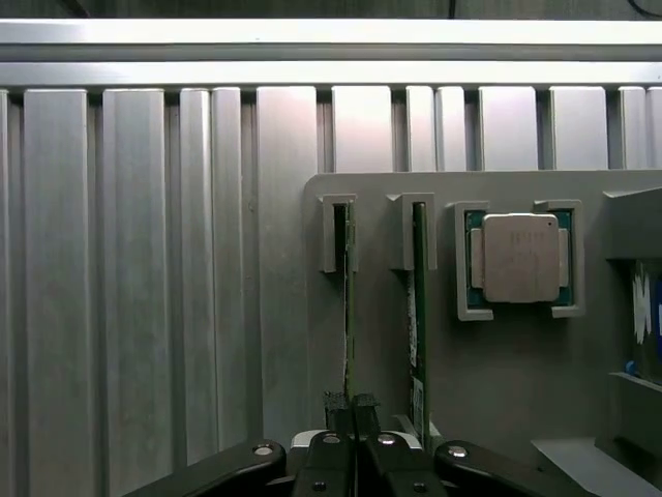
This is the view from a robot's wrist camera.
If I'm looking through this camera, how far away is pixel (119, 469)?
Approximately 21cm
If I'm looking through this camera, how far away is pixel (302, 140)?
Approximately 21cm
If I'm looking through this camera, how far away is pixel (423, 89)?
Approximately 22cm
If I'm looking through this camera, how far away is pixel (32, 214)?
Approximately 21cm
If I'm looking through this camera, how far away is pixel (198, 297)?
Approximately 21cm
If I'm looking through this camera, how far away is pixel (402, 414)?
Approximately 20cm
